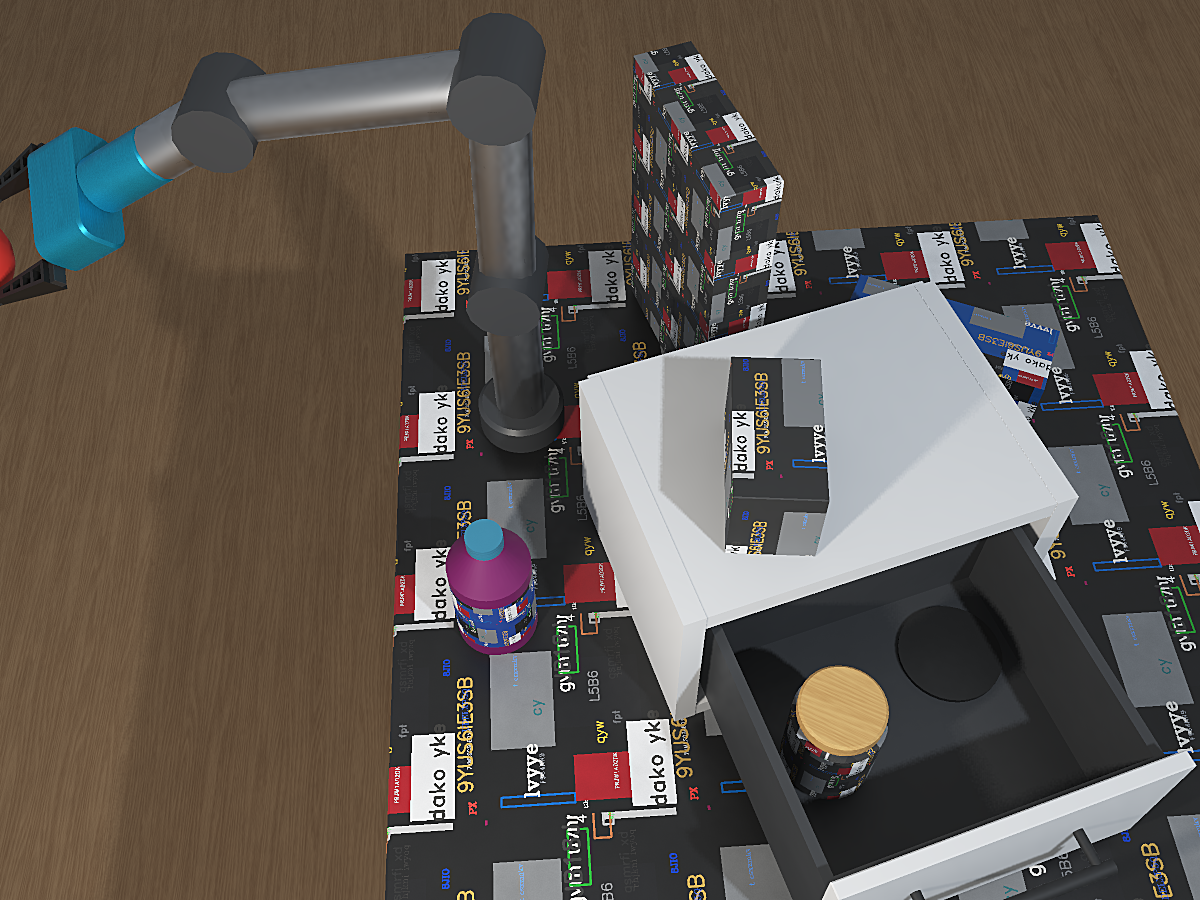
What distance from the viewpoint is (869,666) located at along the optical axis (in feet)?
3.40

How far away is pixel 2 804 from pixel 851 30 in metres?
2.30

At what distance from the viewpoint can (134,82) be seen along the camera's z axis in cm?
278.5

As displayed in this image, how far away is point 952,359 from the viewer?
3.353 ft

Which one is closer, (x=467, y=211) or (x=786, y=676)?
(x=786, y=676)

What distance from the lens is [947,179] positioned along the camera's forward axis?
8.466 feet

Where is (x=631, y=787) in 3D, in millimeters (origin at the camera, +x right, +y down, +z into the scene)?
(25, 269, 1002)

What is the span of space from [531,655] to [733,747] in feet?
0.64

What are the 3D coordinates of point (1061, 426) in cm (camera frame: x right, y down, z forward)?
(44.0, -2.2, 119.6)

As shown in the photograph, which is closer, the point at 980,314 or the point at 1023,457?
the point at 1023,457

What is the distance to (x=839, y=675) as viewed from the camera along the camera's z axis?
92.1 centimetres

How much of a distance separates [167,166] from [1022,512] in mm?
703

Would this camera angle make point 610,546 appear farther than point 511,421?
No

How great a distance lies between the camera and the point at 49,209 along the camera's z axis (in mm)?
1000

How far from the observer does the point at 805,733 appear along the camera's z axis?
35.66 inches

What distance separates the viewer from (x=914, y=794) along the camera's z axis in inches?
38.39

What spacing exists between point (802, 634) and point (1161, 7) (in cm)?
245.0

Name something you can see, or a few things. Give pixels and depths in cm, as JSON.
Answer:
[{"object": "jar", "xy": [834, 732], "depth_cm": 89.6}, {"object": "coaster", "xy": [949, 654], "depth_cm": 103.7}]
